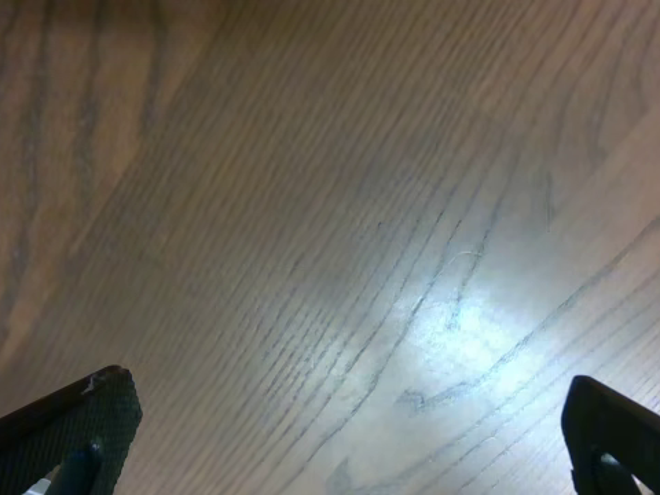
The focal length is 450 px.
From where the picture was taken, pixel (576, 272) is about 9 inches away.
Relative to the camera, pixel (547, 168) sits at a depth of 8 inches.
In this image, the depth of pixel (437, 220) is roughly 8 inches.
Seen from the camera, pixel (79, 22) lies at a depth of 7 inches.
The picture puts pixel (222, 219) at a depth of 8 inches.
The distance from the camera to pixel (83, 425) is 3 inches.
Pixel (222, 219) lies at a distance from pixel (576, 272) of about 7 inches.
